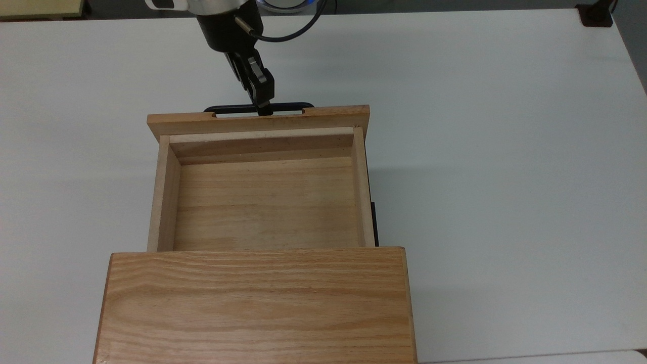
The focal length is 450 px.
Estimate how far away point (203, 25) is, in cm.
53.7
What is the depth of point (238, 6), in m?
0.53
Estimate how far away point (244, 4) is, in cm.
54.2
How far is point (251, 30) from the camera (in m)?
0.55
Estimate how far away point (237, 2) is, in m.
0.51
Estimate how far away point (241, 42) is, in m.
0.55
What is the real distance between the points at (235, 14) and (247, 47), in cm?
3.9
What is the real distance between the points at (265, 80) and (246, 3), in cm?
9.2
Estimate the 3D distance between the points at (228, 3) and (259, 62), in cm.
8.9
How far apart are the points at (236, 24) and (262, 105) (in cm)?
13.6
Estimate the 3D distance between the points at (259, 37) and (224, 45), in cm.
4.6
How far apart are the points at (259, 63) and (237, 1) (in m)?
0.09
